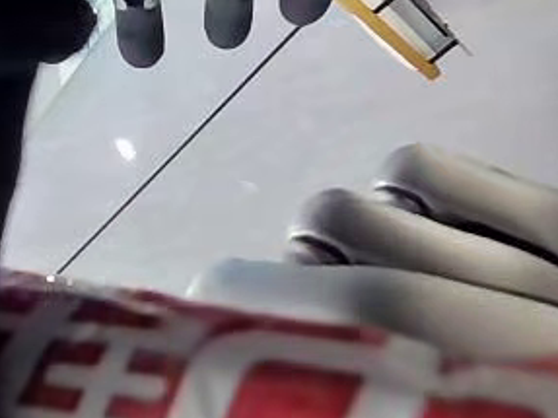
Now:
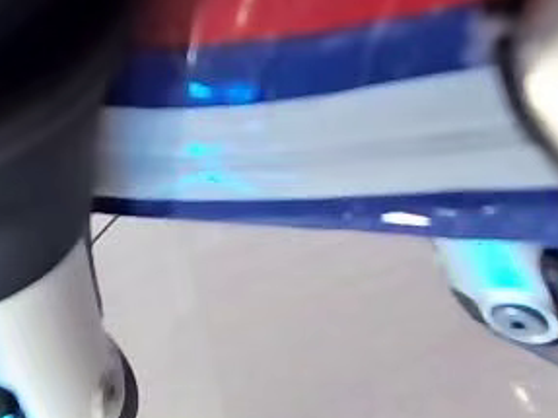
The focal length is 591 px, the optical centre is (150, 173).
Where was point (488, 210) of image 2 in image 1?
moved
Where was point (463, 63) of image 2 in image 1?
moved
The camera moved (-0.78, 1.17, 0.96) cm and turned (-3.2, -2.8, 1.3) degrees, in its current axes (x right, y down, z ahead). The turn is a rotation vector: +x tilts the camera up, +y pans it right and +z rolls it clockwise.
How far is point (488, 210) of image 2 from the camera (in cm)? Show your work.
Same point in image 1: it moved, so can't triangulate
Depth by eye ~ 8.6 cm
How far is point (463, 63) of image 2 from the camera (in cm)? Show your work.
Same point in image 1: it moved, so can't triangulate
Depth by eye ~ 7.0 cm
